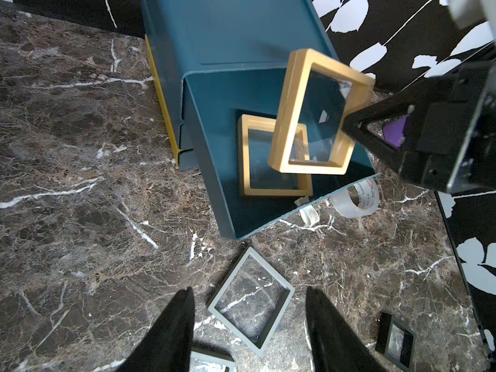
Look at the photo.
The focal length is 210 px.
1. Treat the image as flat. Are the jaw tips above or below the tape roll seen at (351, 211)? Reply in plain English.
In the image, the jaw tips are below the tape roll seen at (351, 211).
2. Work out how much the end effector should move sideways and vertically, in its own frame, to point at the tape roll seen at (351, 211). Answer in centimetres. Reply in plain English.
To center the tape roll seen at (351, 211) on the tool axis, the gripper moves 20.6 centimetres right and 16.5 centimetres down.
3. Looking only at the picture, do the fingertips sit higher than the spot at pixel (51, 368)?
Yes.
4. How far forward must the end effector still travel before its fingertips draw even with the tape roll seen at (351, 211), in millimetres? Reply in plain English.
Along the tool axis, the tape roll seen at (351, 211) sits beyond the tool tip by 304 millimetres.
